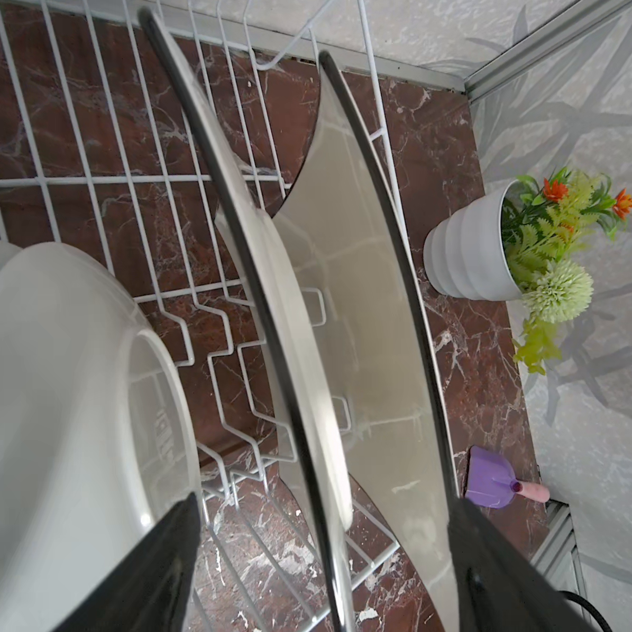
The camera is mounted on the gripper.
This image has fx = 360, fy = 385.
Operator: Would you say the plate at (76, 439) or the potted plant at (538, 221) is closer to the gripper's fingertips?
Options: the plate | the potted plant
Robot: the plate
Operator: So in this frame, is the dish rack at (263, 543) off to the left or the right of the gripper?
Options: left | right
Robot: left
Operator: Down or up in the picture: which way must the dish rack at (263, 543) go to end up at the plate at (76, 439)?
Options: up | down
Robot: up
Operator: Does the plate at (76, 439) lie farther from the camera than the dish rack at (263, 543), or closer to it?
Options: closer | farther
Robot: closer
